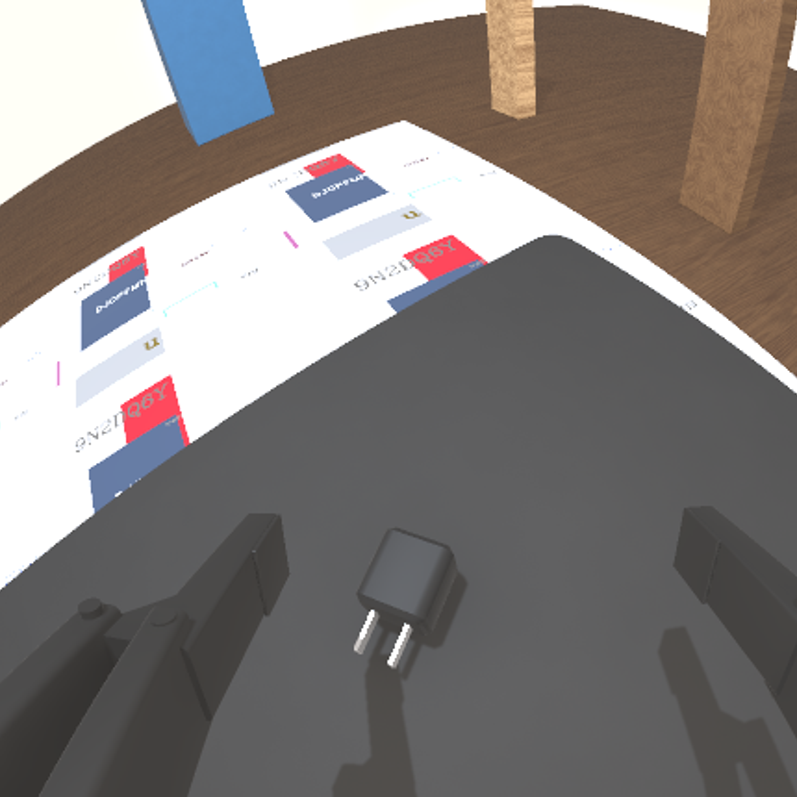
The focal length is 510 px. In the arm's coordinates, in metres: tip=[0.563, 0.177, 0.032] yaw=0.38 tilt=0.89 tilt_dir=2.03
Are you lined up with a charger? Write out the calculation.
Charger: at (406, 586)
Where the gripper would land, going straight down: (492, 620)
Gap right in the image ≈ -0.027 m
Gap up in the image ≈ 0.006 m
Image right, in the arm's axes = (cos(yaw), sin(yaw)) = (cos(0.38), sin(0.38)) = (0.929, 0.371)
Image up, in the arm's axes = (-sin(yaw), cos(yaw)) = (-0.371, 0.929)
Move = gap right × image right + gap up × image up = -0.027 × (0.929, 0.371) + 0.006 × (-0.371, 0.929) = (-0.027, -0.004) m
Target = tip + move = (0.563, 0.177) + (-0.027, -0.004) = (0.536, 0.173) m
Length of the move = √((-0.027)² + (-0.004)²) = 0.027 m
Lined up (within 0.02 m)? 0.027 ≥ 0.02, so no
